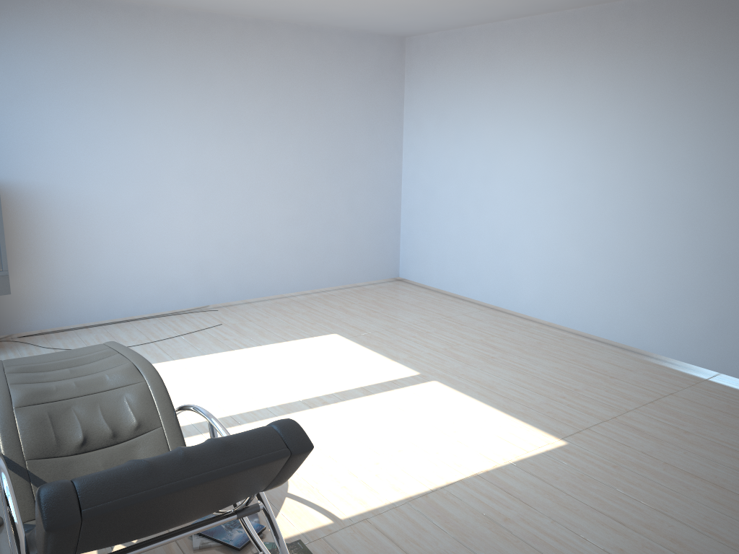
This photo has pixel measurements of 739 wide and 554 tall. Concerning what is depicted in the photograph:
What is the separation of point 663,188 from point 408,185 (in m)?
3.26

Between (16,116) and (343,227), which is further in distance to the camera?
(343,227)

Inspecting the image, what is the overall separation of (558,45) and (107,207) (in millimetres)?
4416

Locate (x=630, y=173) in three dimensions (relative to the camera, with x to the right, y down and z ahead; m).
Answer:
(2.21, -0.88, 5.43)

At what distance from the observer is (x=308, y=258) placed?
732cm

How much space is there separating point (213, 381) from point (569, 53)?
165 inches

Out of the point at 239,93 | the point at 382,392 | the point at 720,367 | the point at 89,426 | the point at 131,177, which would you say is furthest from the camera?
the point at 239,93

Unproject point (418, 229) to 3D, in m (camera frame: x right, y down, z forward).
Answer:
(0.60, -0.57, 7.76)

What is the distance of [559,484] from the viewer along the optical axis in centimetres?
345

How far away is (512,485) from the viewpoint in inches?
135

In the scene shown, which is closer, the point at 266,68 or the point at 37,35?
the point at 37,35

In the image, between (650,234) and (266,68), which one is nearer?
(650,234)

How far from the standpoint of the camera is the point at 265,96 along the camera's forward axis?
6640 mm

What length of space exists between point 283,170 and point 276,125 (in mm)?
476

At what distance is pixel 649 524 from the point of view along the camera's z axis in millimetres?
3098

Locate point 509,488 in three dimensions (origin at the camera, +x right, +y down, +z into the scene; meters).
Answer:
(0.74, 1.12, 3.39)

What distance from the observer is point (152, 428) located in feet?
9.38

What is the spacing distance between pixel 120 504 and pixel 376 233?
250 inches

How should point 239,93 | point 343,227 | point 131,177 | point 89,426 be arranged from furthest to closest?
point 343,227, point 239,93, point 131,177, point 89,426

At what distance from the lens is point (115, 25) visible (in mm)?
5681

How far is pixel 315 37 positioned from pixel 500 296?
3410 millimetres

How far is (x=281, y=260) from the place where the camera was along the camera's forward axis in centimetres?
712

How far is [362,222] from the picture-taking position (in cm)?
768
